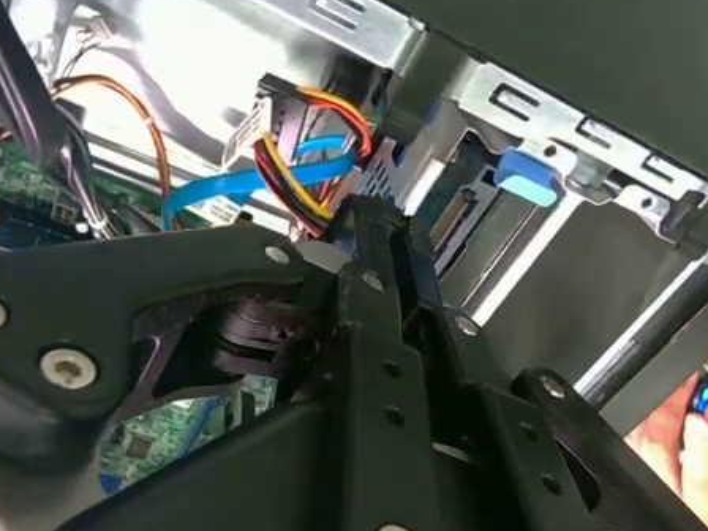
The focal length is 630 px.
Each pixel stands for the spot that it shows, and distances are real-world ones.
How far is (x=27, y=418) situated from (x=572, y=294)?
21.7cm

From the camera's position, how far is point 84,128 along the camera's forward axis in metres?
0.303

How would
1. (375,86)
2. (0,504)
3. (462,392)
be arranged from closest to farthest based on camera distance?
(0,504) < (462,392) < (375,86)

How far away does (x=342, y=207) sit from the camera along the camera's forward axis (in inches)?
5.93

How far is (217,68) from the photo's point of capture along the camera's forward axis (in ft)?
0.985

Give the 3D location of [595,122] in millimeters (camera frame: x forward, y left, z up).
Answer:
(152, -58, 34)

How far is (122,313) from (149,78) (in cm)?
24.9

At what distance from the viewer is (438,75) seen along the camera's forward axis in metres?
0.141

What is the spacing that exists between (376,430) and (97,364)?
0.034 metres

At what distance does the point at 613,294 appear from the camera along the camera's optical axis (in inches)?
8.51

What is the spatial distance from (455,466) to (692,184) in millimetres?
117

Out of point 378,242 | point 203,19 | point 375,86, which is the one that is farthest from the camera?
point 203,19

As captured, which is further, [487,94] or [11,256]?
[487,94]

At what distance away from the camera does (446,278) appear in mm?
194

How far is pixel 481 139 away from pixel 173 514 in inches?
5.53

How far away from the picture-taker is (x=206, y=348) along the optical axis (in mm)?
106

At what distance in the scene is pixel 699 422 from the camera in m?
0.412

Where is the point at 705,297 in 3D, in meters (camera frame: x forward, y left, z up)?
(0.183, -0.102, -0.009)

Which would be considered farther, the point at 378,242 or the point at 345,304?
the point at 378,242

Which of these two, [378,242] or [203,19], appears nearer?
[378,242]

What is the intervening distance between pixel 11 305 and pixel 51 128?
133 millimetres

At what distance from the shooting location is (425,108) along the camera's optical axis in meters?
0.145

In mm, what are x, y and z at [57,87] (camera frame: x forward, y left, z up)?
(271, 130, 78)
